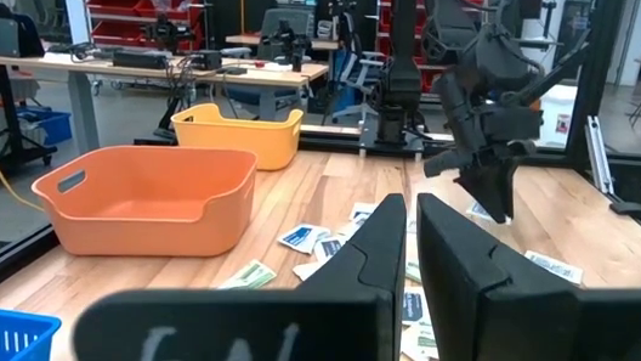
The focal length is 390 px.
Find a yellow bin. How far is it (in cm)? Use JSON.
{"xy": [208, 130], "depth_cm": 62.6}
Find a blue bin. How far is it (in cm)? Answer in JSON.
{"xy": [18, 331], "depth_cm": 25.4}
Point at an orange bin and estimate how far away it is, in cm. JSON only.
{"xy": [140, 201], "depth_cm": 50.9}
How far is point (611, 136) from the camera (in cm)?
394.3
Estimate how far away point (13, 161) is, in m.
2.435
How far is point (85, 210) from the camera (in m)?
0.451
